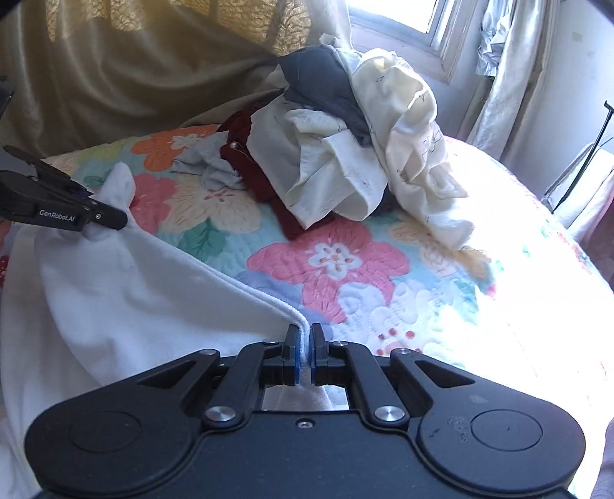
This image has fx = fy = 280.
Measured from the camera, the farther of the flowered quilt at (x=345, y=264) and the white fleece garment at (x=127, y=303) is the flowered quilt.
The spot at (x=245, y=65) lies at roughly 52.2 cm from the camera.
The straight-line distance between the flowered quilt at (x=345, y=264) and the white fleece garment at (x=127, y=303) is 23.1 cm.
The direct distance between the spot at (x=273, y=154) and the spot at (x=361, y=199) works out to 13.0 cm.
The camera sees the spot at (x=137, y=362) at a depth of 14.3 cm.
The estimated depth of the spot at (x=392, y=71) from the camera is 34.2 cm.
